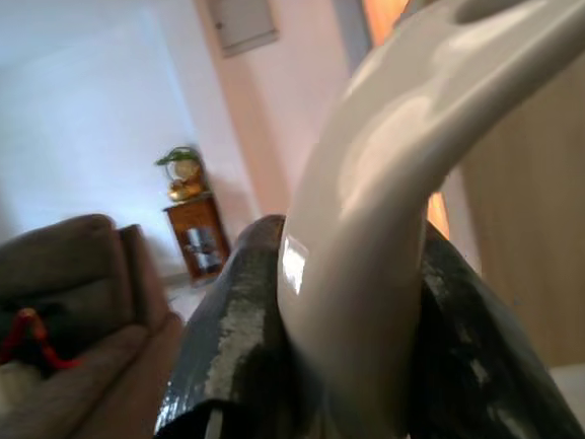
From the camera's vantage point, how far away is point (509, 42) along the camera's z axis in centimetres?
6.9

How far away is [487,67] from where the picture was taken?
0.070m

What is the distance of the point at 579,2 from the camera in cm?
6.2

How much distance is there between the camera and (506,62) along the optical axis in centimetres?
6.9

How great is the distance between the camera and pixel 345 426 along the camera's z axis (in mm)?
65

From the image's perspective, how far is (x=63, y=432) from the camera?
93.0 cm

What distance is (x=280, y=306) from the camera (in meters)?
0.065

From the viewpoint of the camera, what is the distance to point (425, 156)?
0.260 feet

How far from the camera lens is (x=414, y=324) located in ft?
0.205
